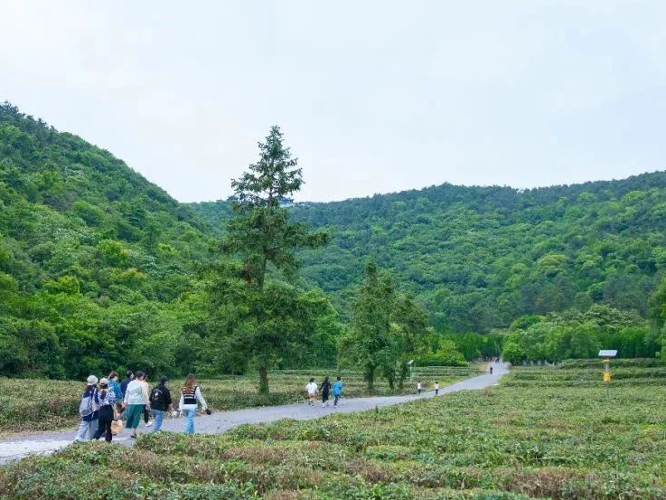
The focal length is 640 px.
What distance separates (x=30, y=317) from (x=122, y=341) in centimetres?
650

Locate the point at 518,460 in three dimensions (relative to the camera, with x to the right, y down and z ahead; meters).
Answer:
(3.36, 3.81, 11.26)

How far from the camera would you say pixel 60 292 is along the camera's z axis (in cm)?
5748

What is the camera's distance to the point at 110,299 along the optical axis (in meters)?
62.8

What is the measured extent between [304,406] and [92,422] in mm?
15889

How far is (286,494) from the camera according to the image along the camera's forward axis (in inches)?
314

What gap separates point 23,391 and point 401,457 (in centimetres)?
1894

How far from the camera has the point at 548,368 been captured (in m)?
78.1

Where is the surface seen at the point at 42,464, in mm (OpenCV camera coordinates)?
(-4441, 3294, 9919)

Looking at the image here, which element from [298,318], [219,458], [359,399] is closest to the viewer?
[219,458]

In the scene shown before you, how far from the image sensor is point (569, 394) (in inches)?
1414

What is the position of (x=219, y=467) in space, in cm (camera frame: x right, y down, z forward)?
(-174, 335, 979)

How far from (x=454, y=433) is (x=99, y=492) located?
905 cm

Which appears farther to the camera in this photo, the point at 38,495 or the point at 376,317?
the point at 376,317

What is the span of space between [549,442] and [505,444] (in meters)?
1.24

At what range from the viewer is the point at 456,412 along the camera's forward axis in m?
21.6

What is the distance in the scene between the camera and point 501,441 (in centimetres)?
1323

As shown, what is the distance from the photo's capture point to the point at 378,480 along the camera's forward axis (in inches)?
377

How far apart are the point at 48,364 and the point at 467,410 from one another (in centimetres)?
3326

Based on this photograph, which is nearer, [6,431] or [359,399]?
[6,431]

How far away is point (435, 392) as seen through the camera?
45.4 meters

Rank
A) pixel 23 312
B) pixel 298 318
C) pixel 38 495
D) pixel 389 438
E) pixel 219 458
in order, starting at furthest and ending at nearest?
pixel 23 312 > pixel 298 318 > pixel 389 438 > pixel 219 458 > pixel 38 495

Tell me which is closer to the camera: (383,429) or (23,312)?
(383,429)
